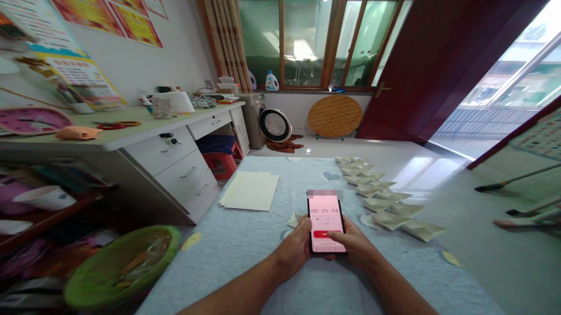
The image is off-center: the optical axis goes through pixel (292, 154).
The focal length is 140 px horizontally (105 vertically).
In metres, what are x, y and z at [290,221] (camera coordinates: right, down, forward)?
(-0.006, 0.240, 0.369)

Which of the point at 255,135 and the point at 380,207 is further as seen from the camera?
the point at 255,135

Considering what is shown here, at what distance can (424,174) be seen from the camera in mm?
3731

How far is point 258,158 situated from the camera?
705mm

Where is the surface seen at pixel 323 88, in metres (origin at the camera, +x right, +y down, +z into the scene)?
(0.457, -1.326, 2.016)

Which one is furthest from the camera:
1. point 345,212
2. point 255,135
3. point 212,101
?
point 255,135

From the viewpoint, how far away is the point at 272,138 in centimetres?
170.3

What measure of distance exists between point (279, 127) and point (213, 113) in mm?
944

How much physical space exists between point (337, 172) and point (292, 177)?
0.196 m

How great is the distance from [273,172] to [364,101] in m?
2.149

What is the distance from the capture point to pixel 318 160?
2.221 ft

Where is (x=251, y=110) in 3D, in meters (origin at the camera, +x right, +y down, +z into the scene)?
(-0.458, -0.661, 1.519)

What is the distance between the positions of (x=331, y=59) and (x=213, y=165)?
7.587 feet

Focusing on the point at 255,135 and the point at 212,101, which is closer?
the point at 212,101

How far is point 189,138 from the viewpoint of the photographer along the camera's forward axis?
0.709 m

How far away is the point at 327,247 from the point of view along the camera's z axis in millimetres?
286

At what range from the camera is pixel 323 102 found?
1.959 meters

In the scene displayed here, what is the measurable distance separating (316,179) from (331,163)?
16.5cm

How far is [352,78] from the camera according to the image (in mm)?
2116

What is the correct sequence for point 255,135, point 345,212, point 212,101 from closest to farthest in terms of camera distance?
point 345,212
point 212,101
point 255,135

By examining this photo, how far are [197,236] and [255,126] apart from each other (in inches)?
61.36

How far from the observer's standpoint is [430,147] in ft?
9.364
